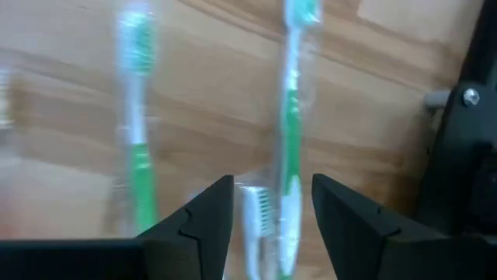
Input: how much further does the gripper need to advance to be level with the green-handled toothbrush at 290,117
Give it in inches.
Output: 2.2 inches
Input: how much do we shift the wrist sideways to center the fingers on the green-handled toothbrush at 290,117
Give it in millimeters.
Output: Right 12 millimeters
